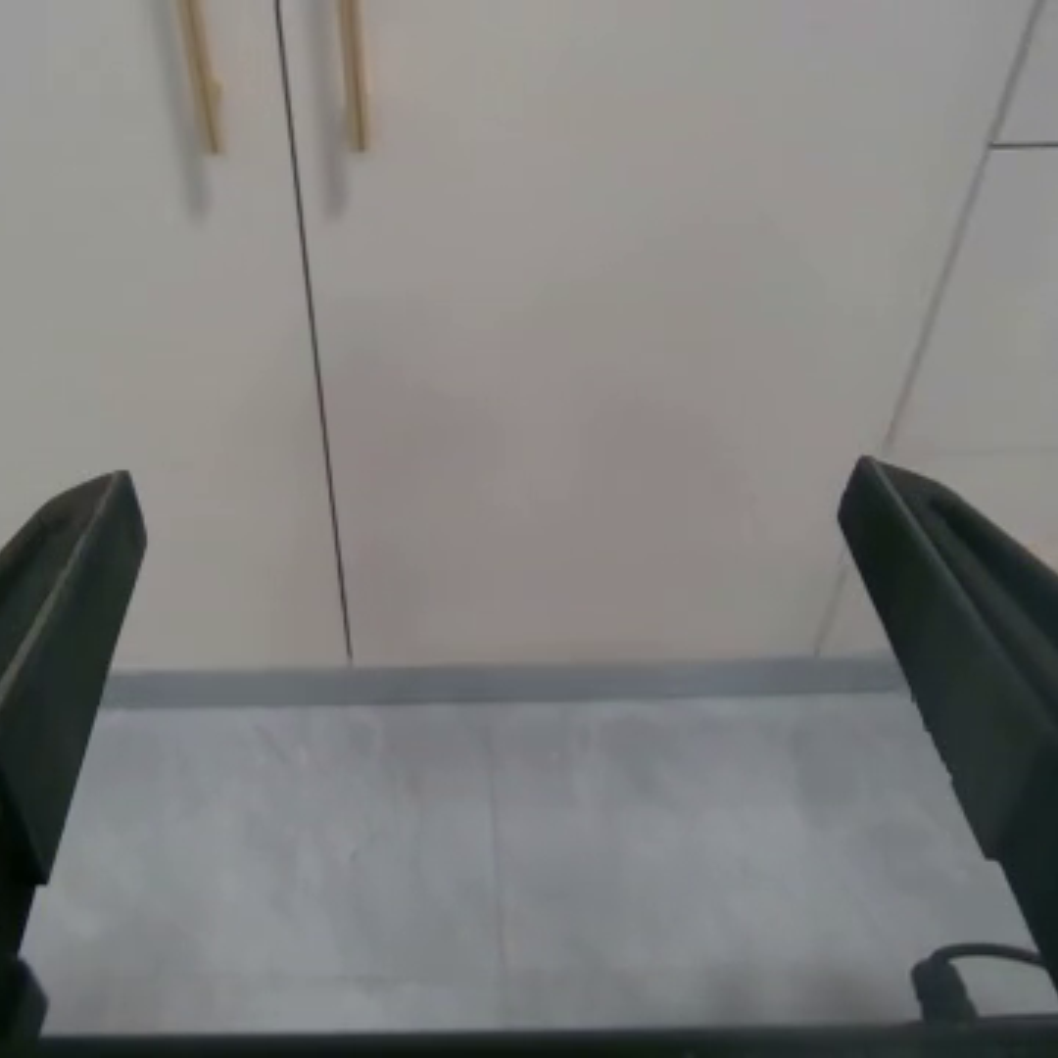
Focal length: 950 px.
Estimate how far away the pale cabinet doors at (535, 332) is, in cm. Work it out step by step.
Physical size ~ 40.7 cm
Edges: (318, 332), (912, 332)
Apparent size = 912 - 318 = 594 px
Depth = focal length * physical size / apparent size = 950 * 40.7 / 594 = 65.1 cm
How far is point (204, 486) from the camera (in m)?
0.724
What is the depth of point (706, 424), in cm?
69.5
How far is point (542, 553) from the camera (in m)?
0.777
